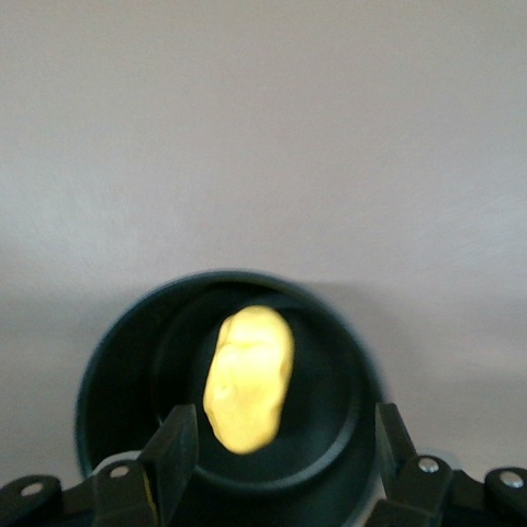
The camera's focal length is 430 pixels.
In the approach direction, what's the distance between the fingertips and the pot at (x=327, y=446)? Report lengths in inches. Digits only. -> 5.1
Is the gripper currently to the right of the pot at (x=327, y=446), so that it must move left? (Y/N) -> N
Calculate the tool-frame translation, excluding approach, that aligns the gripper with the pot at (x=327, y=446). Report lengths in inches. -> right 0.9, down 3.3
